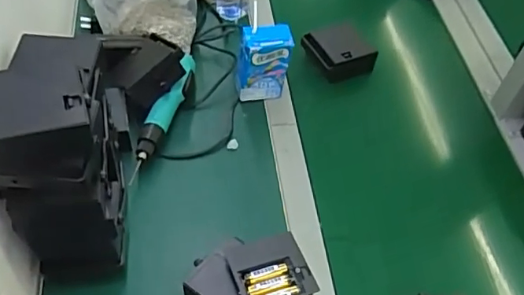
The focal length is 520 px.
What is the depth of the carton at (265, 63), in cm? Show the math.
Edge pixels: (270, 25), (257, 101)
Physical size ≈ 11.1 cm
Size in pixels = √((270 - 257)² + (101 - 25)²) = 77 px
Depth = focal length × physical size / size in pixels = 520 × 11.1 / 77 = 75.0 cm
